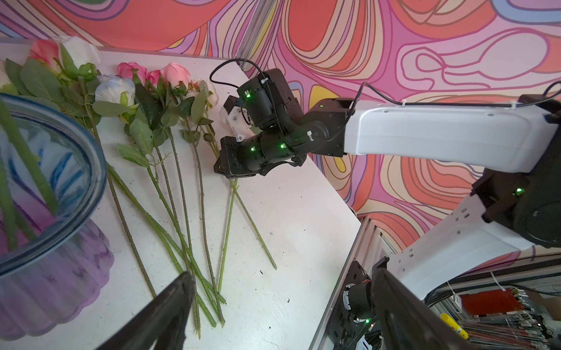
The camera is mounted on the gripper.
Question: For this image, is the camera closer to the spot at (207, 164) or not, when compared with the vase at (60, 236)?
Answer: Nope.

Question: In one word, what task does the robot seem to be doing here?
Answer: Flower-arranging

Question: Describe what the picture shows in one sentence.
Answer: A black and white robot arm reaches over a white table where long-stemmed flowers lie beside a blue and purple glass vase, with a colorful swirling pattern in the background.

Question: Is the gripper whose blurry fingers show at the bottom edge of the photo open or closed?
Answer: It is open, with its two fingers spread apart.

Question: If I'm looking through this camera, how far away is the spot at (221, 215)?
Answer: 38.5 cm.

